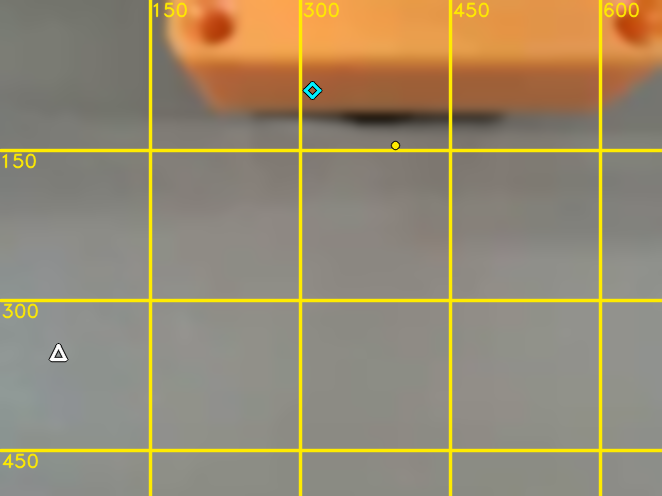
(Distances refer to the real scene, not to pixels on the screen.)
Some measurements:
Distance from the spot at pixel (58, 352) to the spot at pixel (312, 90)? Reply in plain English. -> ~10.8 centimetres
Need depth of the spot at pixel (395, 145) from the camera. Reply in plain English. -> It's about 19.9 centimetres away.
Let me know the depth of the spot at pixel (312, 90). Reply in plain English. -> Around 13.4 centimetres.
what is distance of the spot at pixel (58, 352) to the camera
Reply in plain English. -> It's roughly 20.1 centimetres from the lens.
